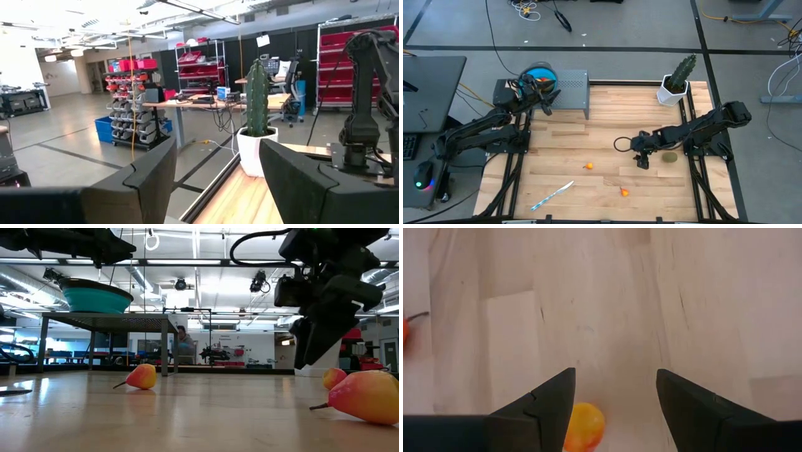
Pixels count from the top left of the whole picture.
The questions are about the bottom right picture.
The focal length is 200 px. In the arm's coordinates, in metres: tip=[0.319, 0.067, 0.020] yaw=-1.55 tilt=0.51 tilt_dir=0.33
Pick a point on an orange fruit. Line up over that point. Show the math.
Orange fruit: pixel (584, 427)
Where the gripper would land: (623, 373)
Gap right in the picture ~ -0.022 m
Gap up in the picture ~ -0.031 m
Picture right, in the arm's axes = (cos(yaw), sin(yaw)) = (cos(-1.55), sin(-1.55)) = (0.021, -1.000)
Picture up, in the arm's axes = (-sin(yaw), cos(yaw)) = (1.000, 0.021)
Move = gap right * picture right + gap up * picture up = -0.022 * (0.021, -1.000) + (-0.031) * (1.000, 0.021) = (-0.031, 0.021) m
New position = tip + move = (0.319, 0.067) + (-0.031, 0.021) = (0.288, 0.088) m
Length of the move = sqrt((-0.031)**2 + 0.021**2) = 0.037 m
Lined up before moving (within 0.02 m)? 0.037 >= 0.02, so no
